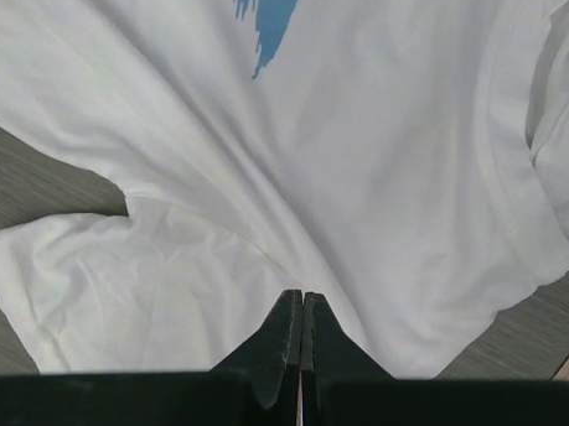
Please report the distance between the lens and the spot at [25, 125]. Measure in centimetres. 25.9
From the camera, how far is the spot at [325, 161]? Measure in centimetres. 23.5
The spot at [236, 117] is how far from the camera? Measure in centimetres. 23.9
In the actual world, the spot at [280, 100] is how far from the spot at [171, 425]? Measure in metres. 0.213
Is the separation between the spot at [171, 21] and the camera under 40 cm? Yep.
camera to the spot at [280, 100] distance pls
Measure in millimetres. 234
